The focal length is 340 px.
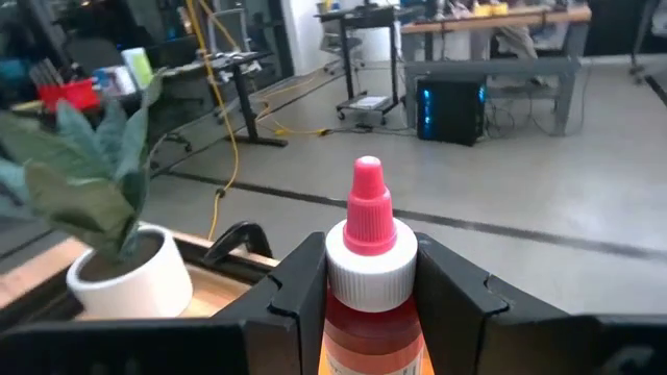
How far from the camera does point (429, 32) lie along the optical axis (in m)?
2.60

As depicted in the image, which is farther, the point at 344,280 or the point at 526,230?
the point at 526,230

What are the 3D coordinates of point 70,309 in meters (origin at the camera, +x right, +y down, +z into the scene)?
(-0.297, 0.135, 0.367)

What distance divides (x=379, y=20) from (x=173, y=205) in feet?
7.05

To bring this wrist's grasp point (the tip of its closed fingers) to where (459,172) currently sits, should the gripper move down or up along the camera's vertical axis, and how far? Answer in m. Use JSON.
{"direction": "up", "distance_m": 0.115}

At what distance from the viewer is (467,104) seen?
7.677 ft

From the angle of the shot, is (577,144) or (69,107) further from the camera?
(577,144)

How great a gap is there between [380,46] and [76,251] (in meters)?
4.30

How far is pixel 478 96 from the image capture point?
2.28 m

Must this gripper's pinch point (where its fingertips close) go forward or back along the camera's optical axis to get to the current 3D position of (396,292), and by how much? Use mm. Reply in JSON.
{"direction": "back", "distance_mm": 22}

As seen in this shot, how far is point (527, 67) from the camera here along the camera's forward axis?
231.5cm

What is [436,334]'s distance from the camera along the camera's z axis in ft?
0.26

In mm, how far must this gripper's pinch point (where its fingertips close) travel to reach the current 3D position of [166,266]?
295

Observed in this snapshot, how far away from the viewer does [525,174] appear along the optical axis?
201.3 cm

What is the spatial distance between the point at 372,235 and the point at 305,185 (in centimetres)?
214.1

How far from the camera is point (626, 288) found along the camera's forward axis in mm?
1243

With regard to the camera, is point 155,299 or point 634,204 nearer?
point 155,299

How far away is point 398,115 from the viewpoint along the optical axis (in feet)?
10.37

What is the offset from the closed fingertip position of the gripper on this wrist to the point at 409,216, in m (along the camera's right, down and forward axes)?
(0.364, 0.134, 1.697)

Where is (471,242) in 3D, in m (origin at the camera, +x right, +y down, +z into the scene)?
(0.618, 0.255, 1.568)

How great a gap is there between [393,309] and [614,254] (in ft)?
5.70

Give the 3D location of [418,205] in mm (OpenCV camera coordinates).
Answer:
(439, 100, 1869)

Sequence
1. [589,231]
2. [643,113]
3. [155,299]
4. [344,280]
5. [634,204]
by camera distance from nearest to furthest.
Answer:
[344,280] → [155,299] → [589,231] → [634,204] → [643,113]

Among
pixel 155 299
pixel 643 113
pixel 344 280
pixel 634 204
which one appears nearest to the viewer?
pixel 344 280

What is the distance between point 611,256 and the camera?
137.8cm

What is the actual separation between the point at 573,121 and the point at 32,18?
4164 millimetres

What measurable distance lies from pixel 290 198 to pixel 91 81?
1.20 meters
